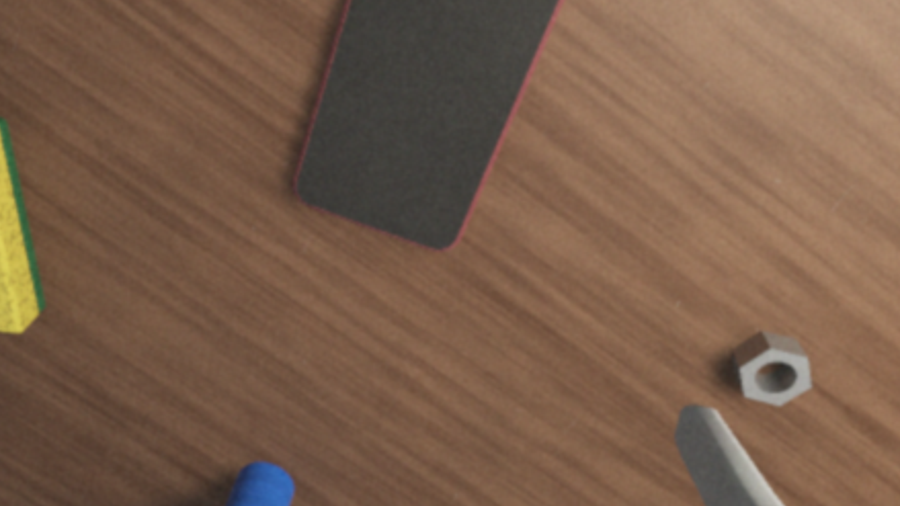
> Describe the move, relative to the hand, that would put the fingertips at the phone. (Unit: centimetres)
The fingertips need to go 3.5 cm right, 0.1 cm up and 21.4 cm forward.
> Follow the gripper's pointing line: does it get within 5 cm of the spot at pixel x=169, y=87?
no
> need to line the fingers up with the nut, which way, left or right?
Confirmed: right.
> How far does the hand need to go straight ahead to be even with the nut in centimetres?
Approximately 19.2 cm.
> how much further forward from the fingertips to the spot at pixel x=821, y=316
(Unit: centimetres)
19.7 cm forward.
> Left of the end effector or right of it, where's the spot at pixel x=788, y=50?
Hmm, right.
